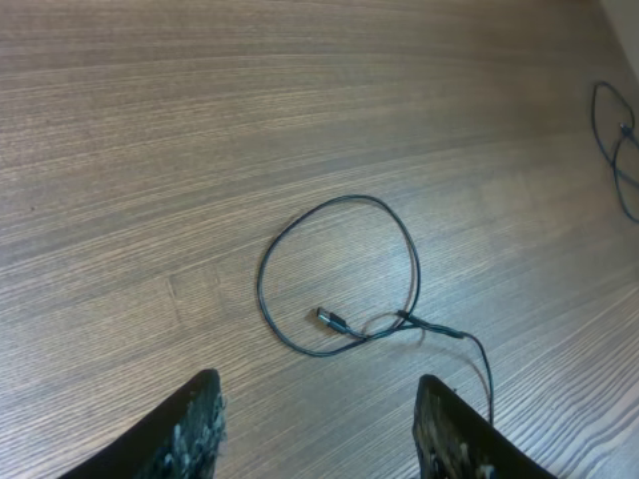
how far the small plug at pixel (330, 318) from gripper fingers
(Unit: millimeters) 292 millimeters
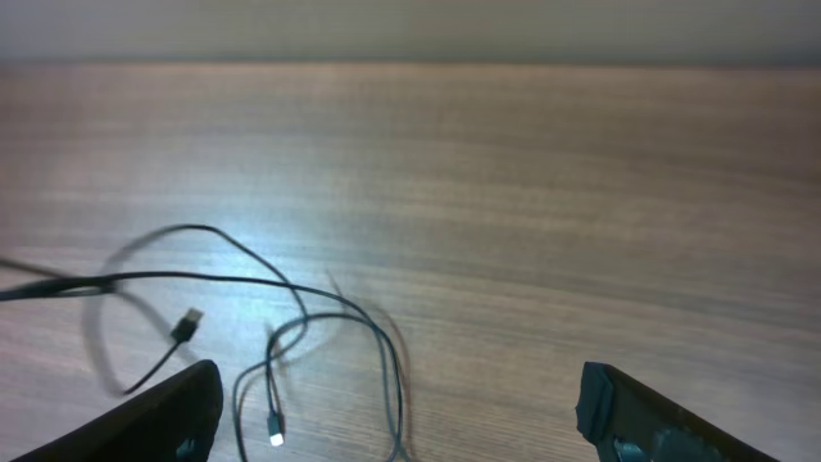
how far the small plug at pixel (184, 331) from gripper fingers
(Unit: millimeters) 385 millimeters
